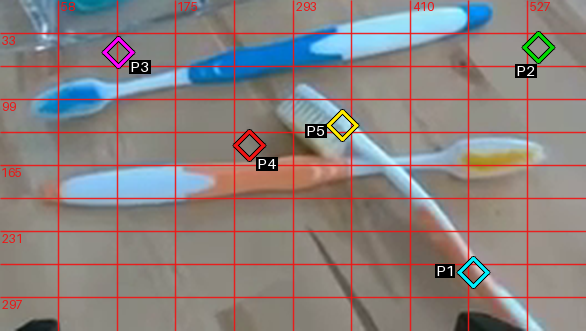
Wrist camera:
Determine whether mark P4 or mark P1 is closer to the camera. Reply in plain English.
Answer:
Mark P1, it seems.
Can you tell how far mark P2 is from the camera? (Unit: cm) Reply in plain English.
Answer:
Roughly 29 centimetres.
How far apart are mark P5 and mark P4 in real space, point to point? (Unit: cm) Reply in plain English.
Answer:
I'd say 4 centimetres.
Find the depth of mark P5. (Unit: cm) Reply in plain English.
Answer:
Mark P5 sits about 27 centimetres away.
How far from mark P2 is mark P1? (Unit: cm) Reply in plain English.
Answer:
My estimate is 10 centimetres.
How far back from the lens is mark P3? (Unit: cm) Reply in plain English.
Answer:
31 centimetres.
